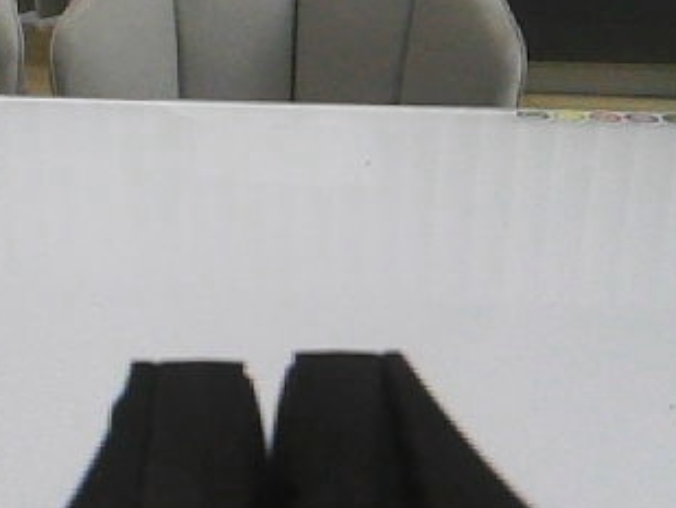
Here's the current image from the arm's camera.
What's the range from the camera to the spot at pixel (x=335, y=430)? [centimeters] 11.0 cm.
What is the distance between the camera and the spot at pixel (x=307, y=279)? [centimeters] 60.1 cm.
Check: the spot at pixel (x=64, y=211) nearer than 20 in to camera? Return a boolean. False
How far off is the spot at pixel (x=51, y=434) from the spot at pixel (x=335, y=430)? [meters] 0.375 m.
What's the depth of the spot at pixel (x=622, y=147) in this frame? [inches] 31.7 in.
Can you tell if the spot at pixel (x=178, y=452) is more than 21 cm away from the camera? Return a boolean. False
